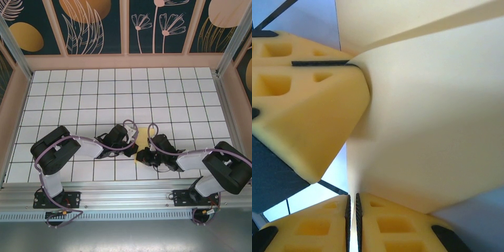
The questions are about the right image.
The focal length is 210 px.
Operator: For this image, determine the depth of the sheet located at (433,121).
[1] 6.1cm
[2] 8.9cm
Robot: 1
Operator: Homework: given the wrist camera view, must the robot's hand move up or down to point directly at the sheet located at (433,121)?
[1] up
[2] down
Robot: 1
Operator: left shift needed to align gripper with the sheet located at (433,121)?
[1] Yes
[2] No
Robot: 2
